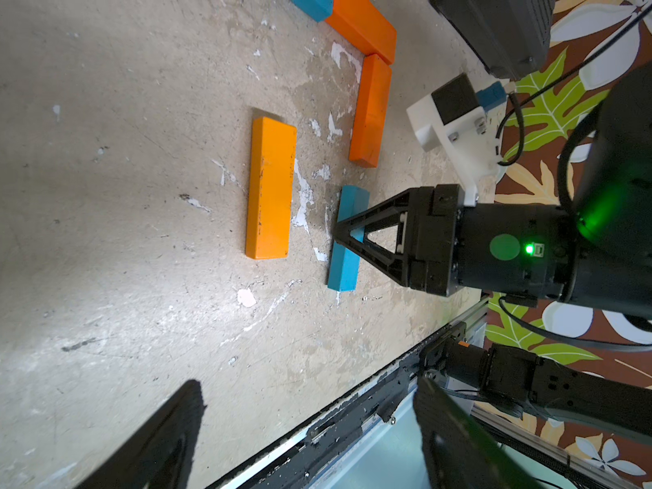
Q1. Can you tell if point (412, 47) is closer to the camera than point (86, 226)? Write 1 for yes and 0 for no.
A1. 0

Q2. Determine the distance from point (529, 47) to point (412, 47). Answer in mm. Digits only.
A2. 241

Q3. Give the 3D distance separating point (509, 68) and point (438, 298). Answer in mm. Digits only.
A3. 386

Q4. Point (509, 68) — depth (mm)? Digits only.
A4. 478

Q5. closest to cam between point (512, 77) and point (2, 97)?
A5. point (2, 97)

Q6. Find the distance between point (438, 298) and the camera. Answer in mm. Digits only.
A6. 484

